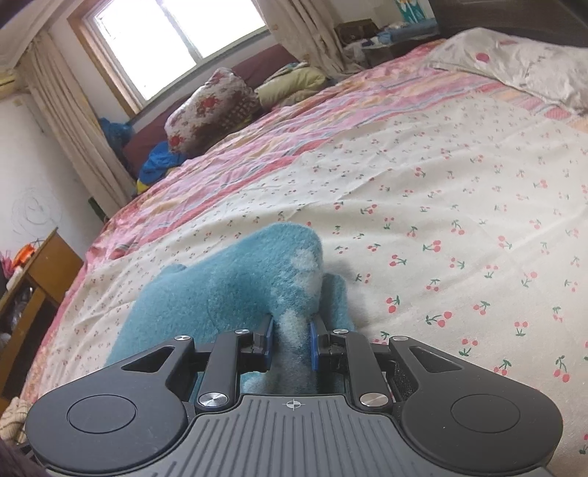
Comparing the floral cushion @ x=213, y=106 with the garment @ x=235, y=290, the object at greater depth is the floral cushion.
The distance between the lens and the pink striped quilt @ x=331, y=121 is 0.57 m.
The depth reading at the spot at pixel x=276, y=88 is 1.33 m.
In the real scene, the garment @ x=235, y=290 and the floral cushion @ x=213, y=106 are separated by 1.55 m, point to point.
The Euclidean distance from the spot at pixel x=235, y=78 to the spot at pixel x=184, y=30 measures 1.06 m.
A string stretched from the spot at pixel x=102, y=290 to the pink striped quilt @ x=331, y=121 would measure 0.66 m.
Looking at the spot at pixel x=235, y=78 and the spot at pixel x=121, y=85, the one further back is the spot at pixel x=121, y=85.
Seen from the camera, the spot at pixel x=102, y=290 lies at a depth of 0.52 m.
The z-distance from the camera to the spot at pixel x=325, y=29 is 1.43 m.
